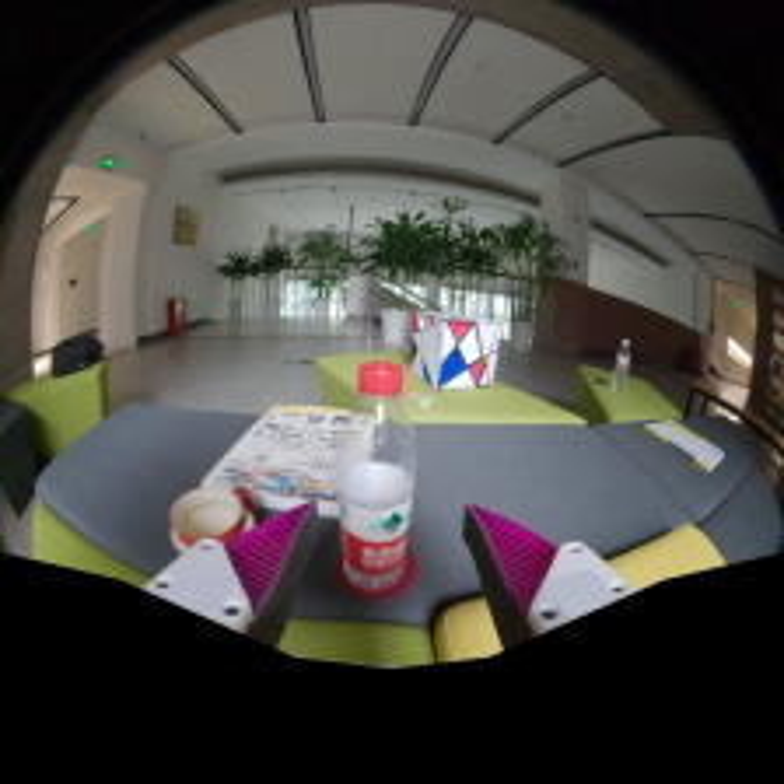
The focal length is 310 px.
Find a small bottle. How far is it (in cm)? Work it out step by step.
Position in the image: (376, 491)
Edge pixels: (341, 479), (414, 479)
Size in the image = 414 - 341 = 73 px
Physical size ~ 5.6 cm
Depth = focal length * physical size / size in the image = 310 * 5.6 / 73 = 23.8 cm
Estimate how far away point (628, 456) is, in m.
0.546
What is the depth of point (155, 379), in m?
2.023
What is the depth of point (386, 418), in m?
0.215
